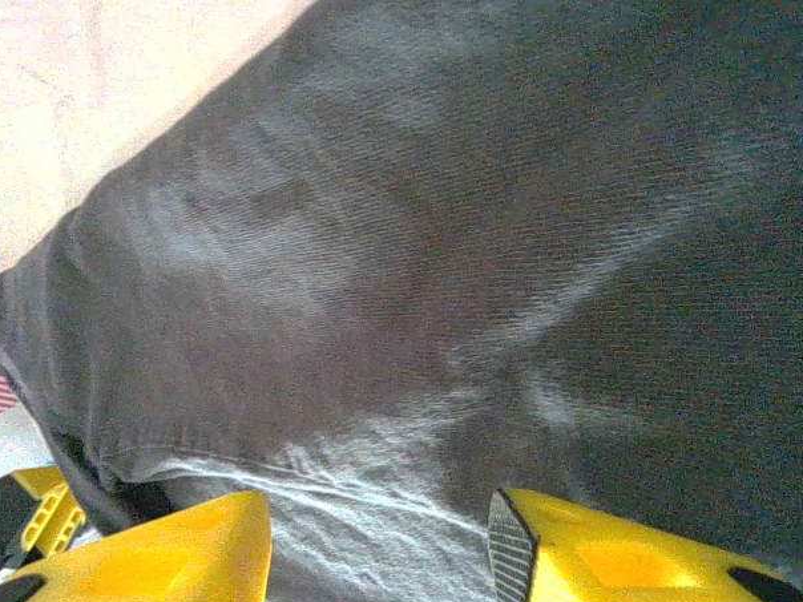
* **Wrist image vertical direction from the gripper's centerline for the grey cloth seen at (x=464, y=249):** up
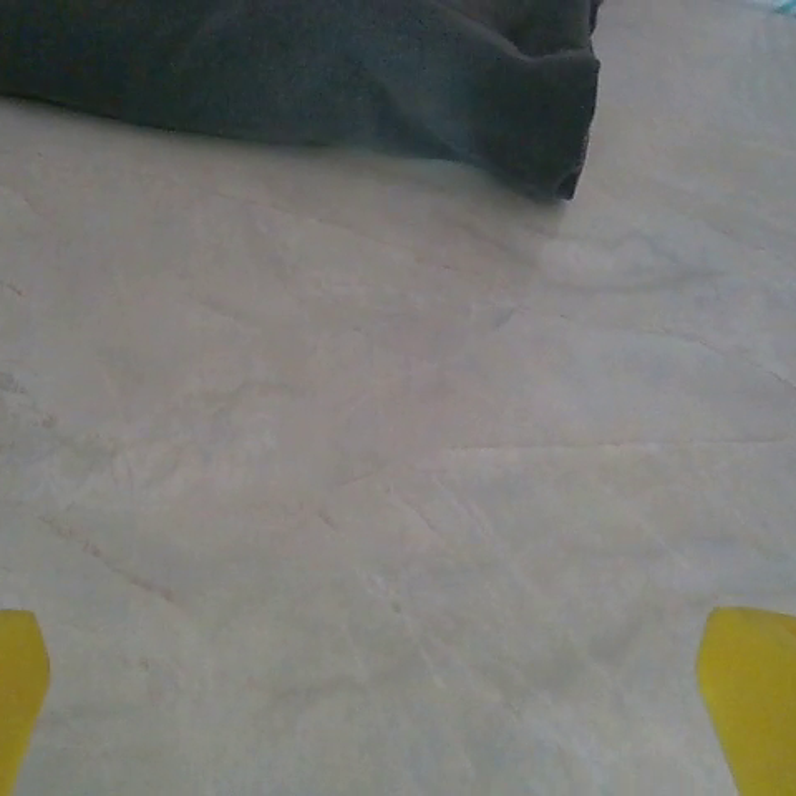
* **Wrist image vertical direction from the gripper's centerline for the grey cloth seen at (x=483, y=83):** up
